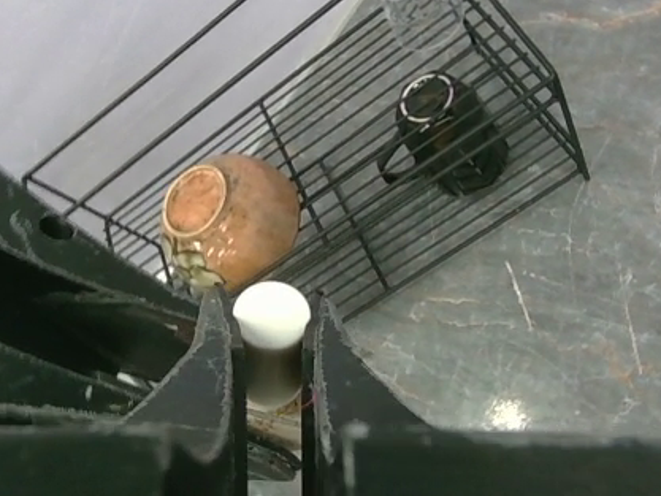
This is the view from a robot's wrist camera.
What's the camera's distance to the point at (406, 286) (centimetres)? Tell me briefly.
That's 62.4 cm.

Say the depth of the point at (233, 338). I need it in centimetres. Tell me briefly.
About 11.4 cm.

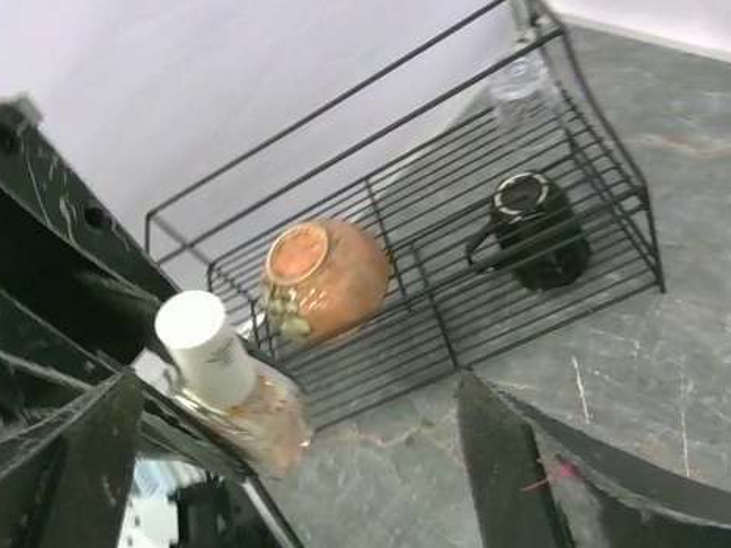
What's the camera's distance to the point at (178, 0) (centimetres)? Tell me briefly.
That's 64.1 cm.

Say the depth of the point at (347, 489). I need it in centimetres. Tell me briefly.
About 65.0 cm.

